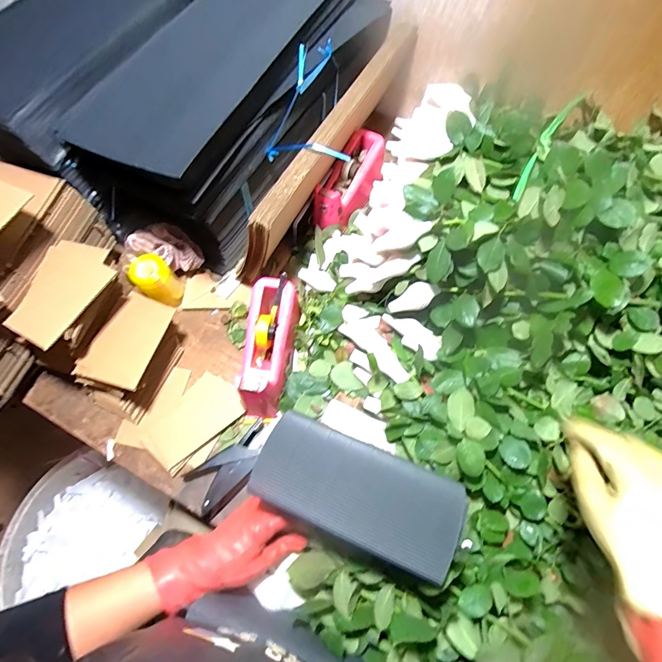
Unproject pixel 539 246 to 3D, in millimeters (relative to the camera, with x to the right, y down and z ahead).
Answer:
(300, -122, 542)

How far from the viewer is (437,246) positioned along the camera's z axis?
0.55 metres

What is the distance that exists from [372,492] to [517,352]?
35.2 centimetres

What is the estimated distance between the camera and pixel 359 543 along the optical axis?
1.215 feet

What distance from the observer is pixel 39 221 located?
0.59m

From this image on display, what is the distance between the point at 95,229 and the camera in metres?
0.67

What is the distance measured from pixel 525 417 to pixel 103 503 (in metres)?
1.08

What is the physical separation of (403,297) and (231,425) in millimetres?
346

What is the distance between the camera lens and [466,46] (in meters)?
0.72

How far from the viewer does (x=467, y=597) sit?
1.416 ft

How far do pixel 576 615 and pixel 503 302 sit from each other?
16.43 inches

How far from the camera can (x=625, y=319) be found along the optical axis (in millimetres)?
549

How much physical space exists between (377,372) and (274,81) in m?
0.48

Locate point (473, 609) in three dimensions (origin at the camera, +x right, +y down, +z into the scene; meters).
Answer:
(0.159, 0.310, 0.420)

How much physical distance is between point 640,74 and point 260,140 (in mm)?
639

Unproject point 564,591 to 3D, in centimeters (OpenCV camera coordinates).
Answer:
(30.5, 34.0, 49.3)

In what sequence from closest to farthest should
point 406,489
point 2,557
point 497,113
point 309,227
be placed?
point 406,489 → point 497,113 → point 309,227 → point 2,557

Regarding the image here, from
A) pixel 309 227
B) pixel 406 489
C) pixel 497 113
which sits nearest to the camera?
pixel 406 489

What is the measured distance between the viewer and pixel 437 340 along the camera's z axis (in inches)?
23.92

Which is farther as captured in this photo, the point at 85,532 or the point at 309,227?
the point at 85,532

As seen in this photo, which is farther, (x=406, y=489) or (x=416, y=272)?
(x=416, y=272)

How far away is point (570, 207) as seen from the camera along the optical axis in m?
0.51

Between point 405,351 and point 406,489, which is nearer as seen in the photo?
point 406,489
